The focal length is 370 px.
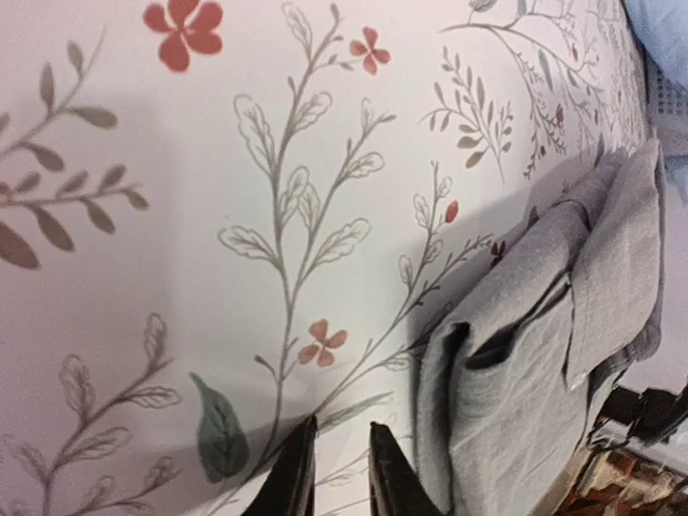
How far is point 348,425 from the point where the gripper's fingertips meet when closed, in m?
0.012

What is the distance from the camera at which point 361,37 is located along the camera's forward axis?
80mm

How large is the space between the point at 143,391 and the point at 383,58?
0.097 m

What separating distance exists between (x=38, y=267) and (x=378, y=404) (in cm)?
10.2

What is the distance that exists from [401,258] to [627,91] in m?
0.346

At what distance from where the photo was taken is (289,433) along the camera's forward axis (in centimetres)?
9.2

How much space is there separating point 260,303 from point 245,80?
0.048 m

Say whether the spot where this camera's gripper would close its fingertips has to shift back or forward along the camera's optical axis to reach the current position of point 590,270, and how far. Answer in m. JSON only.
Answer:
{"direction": "forward", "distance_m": 0.026}

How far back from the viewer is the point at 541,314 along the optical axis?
11.0cm

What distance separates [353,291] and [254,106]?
5.1 centimetres

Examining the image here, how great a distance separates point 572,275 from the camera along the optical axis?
12.1 centimetres

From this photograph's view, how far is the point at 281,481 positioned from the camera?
0.213ft

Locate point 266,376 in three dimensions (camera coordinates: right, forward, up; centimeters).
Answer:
(-1.8, 8.4, -3.0)

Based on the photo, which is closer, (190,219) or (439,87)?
(190,219)

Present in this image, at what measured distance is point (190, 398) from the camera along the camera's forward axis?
0.073 m

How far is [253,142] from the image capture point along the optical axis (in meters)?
0.071

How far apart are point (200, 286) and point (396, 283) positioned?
55 mm

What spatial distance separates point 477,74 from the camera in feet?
0.357

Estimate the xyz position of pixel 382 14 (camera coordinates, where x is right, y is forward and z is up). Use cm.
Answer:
(1.1, 8.2, 6.2)

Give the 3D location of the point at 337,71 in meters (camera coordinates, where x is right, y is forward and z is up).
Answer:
(-0.001, 0.078, 0.042)

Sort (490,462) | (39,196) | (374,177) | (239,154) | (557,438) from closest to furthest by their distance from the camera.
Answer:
(39,196) → (239,154) → (374,177) → (490,462) → (557,438)

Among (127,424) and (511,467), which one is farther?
(511,467)

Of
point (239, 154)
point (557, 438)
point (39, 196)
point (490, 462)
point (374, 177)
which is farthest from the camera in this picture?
point (557, 438)

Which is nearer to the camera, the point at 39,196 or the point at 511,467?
the point at 39,196

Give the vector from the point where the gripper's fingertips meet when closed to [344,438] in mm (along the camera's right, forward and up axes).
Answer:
(1, 12, -6)

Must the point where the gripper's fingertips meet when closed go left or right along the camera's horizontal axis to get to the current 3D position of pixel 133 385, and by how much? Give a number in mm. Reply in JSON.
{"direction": "left", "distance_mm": 43}

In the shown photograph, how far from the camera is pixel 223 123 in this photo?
0.216 feet
